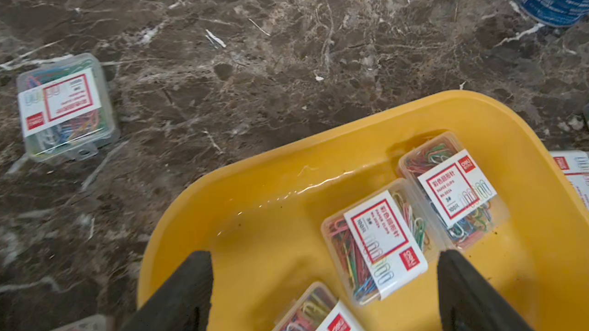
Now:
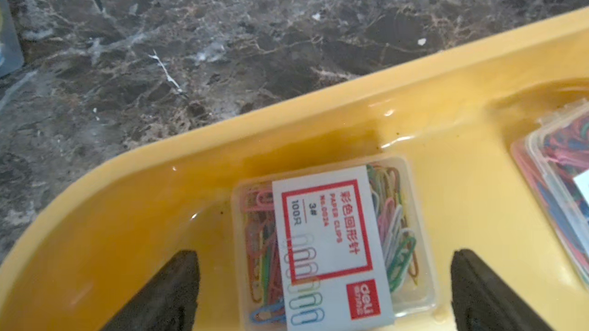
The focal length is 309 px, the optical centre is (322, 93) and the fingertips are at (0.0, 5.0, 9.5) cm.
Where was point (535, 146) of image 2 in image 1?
[403, 164]
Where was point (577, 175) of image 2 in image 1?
[419, 175]
